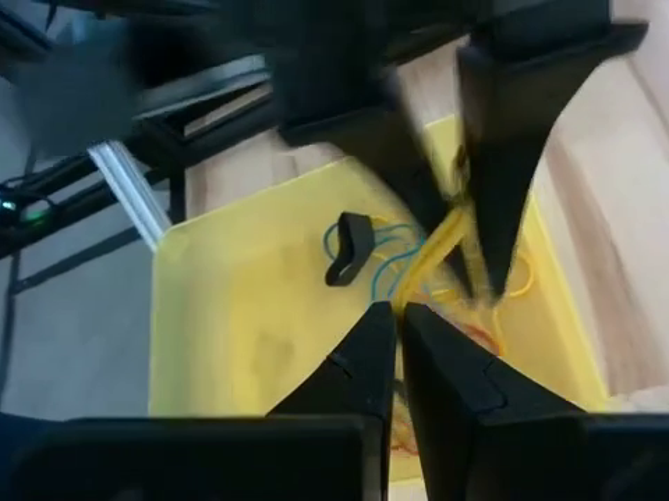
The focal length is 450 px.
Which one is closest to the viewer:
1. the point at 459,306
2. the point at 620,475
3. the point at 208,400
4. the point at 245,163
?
the point at 620,475

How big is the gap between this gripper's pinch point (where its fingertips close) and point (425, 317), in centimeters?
1.4

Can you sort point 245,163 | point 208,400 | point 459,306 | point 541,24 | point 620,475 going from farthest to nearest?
1. point 245,163
2. point 208,400
3. point 459,306
4. point 541,24
5. point 620,475

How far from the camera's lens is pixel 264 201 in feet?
1.133

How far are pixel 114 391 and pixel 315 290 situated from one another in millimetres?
1403

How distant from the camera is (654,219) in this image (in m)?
0.252

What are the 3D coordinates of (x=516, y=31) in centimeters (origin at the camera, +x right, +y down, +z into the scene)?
(3.5, -4.3, 8.5)

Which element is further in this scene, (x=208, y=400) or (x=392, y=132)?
(x=208, y=400)

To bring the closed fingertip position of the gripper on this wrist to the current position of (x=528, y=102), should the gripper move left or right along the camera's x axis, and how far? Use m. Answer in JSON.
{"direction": "right", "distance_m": 0.024}

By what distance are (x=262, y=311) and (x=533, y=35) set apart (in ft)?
0.993

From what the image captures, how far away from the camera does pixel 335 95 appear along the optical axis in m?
0.095

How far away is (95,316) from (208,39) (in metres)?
1.772

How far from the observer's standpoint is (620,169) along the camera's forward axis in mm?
270

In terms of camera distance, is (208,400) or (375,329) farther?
(208,400)

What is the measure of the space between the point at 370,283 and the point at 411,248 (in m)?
0.039

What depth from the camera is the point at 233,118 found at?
43.5 centimetres

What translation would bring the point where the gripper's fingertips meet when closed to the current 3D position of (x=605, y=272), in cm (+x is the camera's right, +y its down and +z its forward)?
(14.1, -0.6, 14.7)

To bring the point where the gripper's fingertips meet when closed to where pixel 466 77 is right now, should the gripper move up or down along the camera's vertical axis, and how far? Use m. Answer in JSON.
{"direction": "up", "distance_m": 0.058}

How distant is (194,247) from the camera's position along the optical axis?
1.215 feet

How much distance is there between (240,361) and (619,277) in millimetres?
266

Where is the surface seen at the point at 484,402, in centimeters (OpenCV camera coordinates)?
(2.0, 2.1, 6.0)

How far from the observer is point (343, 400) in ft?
0.204

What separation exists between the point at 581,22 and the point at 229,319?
33.3cm

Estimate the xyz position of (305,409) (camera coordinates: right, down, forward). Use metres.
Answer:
(-0.004, 0.021, 0.060)

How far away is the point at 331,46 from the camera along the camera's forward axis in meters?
0.092

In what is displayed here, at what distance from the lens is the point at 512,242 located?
0.401 ft
